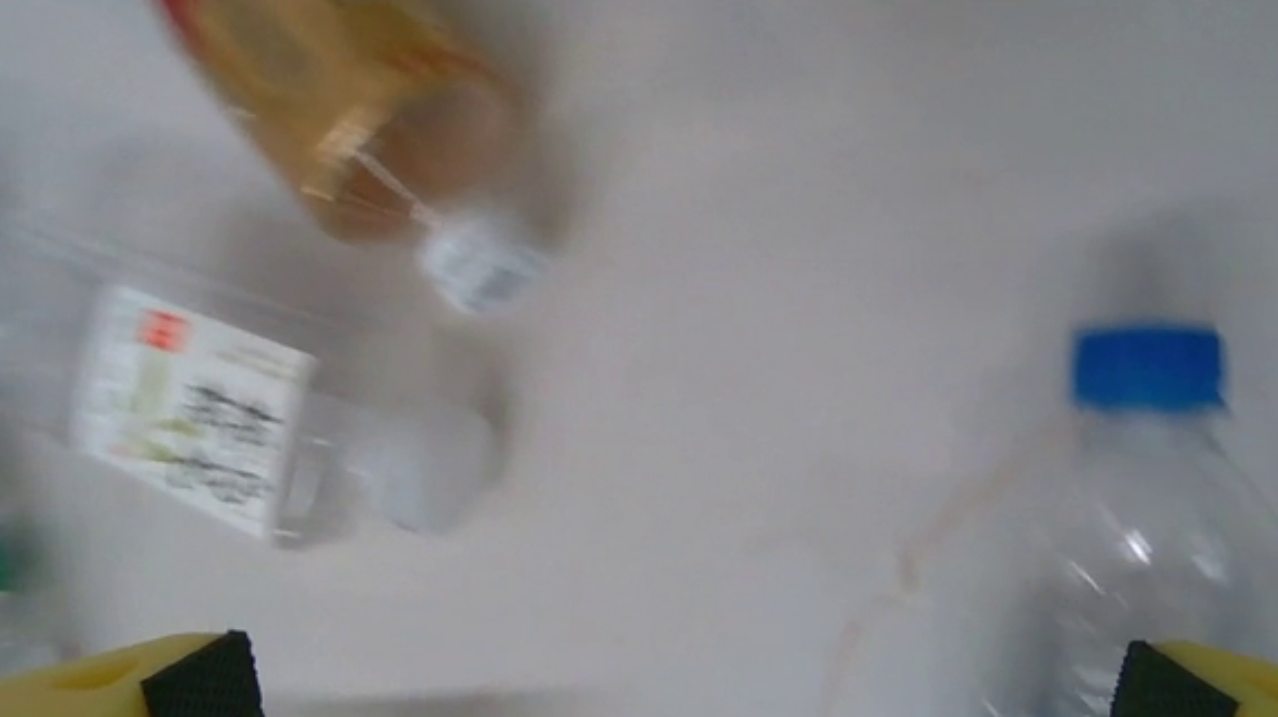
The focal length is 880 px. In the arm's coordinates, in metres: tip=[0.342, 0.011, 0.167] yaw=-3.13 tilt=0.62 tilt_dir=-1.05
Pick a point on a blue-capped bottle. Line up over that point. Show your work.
Blue-capped bottle: at (1149, 538)
Where the gripper would land: (870, 528)
Gap right in the image ~ 0.067 m
Gap up in the image ~ 0.000 m
Image right, in the arm's axes = (cos(yaw), sin(yaw)) = (cos(-3.13), sin(-3.13)) = (-1.000, -0.012)
Image up, in the arm's axes = (-sin(yaw), cos(yaw)) = (0.012, -1.000)
Move = gap right * image right + gap up * image up = 0.067 * (-1.000, -0.012) + 0.000 * (0.012, -1.000) = (-0.067, -0.001) m
New position = tip + move = (0.342, 0.011) + (-0.067, -0.001) = (0.275, 0.010) m
Distance to move = sqrt((-0.067)**2 + (-0.001)**2) = 0.067 m
Lined up before the move (within 0.02 m)? 0.067 >= 0.02, so no
